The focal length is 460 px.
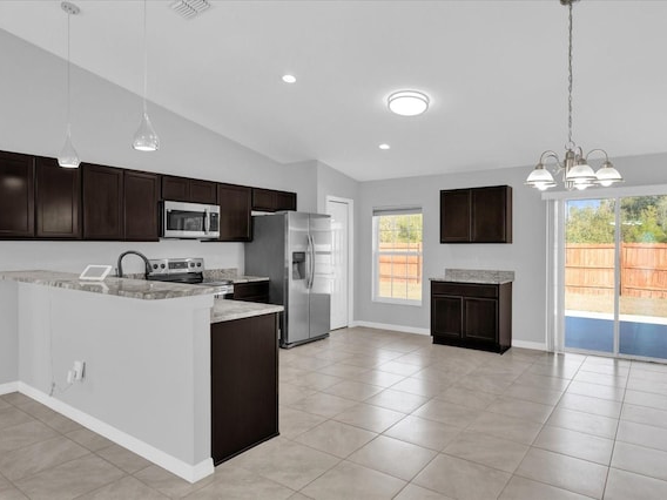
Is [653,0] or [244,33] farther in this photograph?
[244,33]

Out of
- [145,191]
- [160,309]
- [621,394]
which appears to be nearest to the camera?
[160,309]

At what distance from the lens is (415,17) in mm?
3149

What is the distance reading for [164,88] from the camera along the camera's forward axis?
482 cm

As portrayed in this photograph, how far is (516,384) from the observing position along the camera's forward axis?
14.2ft

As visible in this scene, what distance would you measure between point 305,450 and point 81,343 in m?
1.78

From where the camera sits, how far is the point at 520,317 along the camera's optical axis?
5.84 metres

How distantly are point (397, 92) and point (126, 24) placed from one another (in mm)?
2378

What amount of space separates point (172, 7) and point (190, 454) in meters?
3.08

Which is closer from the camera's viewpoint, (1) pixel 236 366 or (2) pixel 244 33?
(1) pixel 236 366

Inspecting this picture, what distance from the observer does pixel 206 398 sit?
2.56 metres

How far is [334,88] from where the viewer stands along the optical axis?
4320 millimetres

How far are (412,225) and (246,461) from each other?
4.74 metres

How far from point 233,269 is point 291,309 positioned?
0.97 metres

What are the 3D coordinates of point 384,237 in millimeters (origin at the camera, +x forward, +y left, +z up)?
(7181, -807, 195)

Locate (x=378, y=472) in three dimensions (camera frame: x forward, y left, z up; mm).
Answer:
(2654, -264, -1295)

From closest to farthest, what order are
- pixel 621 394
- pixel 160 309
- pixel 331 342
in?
pixel 160 309, pixel 621 394, pixel 331 342

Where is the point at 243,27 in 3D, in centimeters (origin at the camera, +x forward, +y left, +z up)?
(354, 70, 173)

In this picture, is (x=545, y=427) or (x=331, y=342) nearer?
(x=545, y=427)

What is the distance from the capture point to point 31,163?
3.92 meters

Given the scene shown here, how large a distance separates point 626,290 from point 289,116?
4.33 meters

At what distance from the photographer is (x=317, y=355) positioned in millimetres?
5430

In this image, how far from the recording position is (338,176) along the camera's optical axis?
6.87 meters
